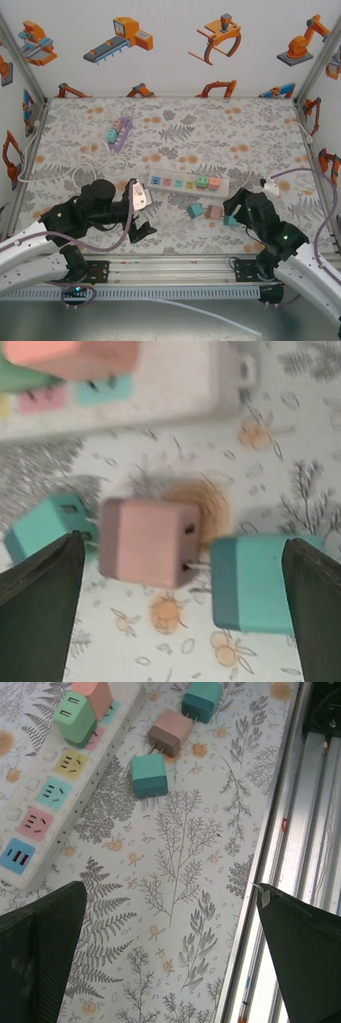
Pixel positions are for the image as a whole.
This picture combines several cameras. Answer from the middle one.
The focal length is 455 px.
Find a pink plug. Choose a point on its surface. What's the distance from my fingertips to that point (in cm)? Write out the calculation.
Where the fingertips would meet: at (182, 547), depth ~ 14.9 cm
Pink plug: at (151, 541), depth ~ 21.5 cm
Forward = object depth - fingertip depth = 21.5 - 14.9 = 6.6 cm
Right of the fingertips ~ -1.5 cm
Down from the fingertips ~ 0.6 cm
Straight-line distance = sqrt(forward**2 + right**2 + down**2) = sqrt(6.6**2 + (-1.5)**2 + 0.6**2) = 6.8 cm
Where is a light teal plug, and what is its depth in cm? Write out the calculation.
Position in the image: (46, 528)
Edges: (5, 537), (88, 515)
Size in pixels = sqrt((88 - 5)**2 + (537 - 515)**2) = 86 px
Physical size ~ 4.9 cm
Distance from the camera = focal length * physical size / size in pixels = 455 * 4.9 / 86 = 25.9 cm
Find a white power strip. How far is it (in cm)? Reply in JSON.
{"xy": [174, 353], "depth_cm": 20.2}
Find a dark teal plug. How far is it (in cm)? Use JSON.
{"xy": [255, 584], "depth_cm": 19.0}
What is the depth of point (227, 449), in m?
0.23
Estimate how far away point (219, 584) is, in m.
0.20
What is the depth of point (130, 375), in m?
0.21
